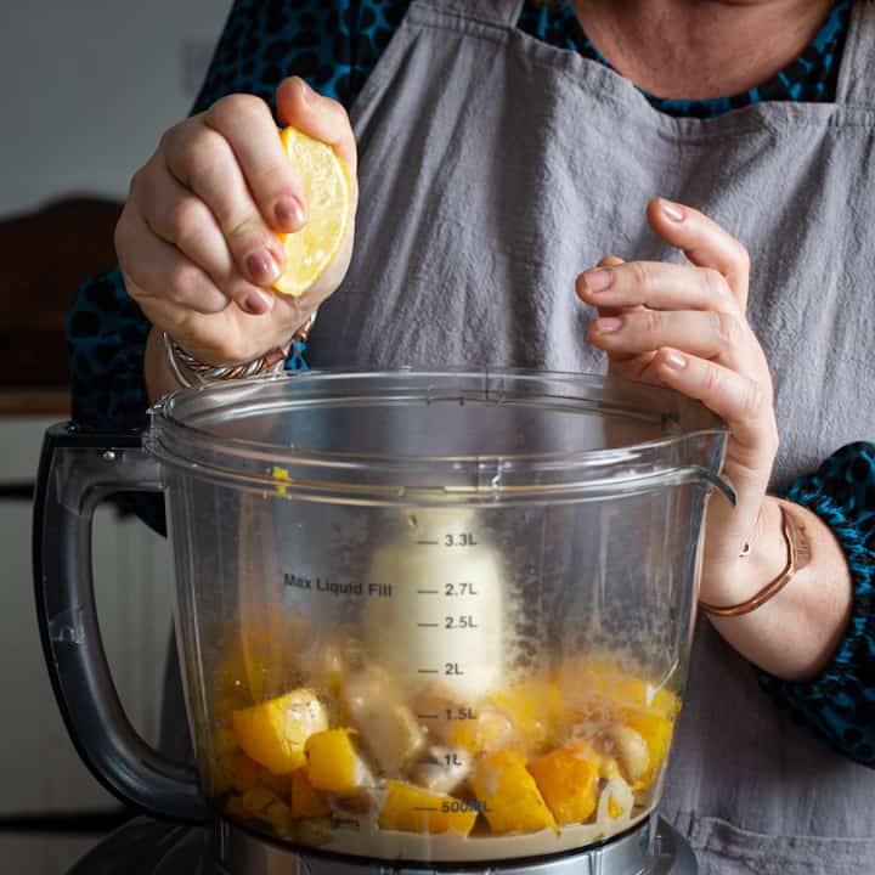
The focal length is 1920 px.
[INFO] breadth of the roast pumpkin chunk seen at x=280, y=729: 3.2 cm.
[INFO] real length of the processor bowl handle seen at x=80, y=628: 14.4 cm.
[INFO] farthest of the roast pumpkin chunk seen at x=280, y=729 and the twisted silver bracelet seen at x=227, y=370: The twisted silver bracelet.
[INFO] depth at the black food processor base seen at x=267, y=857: 68.0 cm.
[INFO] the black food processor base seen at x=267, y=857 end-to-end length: 23.1 cm.
